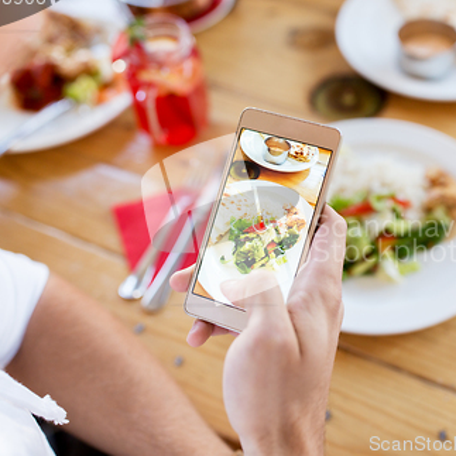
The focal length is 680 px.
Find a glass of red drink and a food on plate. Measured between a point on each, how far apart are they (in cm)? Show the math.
Glass of red drink: pixel (167, 81), depth ≈ 71.0 cm
Food on plate: pixel (393, 212), depth ≈ 66.5 cm
Offset across the image ≈ 27.0 cm
Depth offset = 71.0 - 66.5 = 4.5 cm
Straight-line distance = sqrt(offset across the image^2 + depth offset^2) = sqrt(27.0^2 + 4.5^2) = 27.4 cm
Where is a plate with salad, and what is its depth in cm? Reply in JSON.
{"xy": [415, 226], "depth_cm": 66.1}
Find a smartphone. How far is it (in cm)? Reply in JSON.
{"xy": [263, 211], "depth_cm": 45.6}
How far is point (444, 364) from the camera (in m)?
0.594
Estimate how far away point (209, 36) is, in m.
0.880
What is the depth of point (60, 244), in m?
0.686
